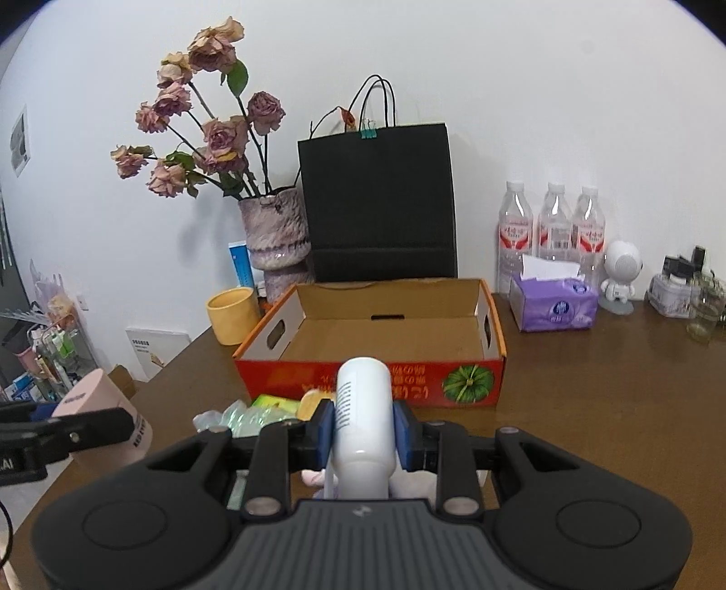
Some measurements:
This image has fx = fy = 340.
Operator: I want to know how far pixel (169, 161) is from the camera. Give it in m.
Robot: Roughly 0.475 m
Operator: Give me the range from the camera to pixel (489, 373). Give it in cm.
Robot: Roughly 35.1 cm
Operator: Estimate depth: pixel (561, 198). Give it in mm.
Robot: Roughly 497 mm
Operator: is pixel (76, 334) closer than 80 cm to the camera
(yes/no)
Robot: No
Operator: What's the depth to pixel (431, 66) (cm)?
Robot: Roughly 47.2 cm
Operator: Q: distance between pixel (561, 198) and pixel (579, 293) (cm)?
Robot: Roughly 18.1 cm
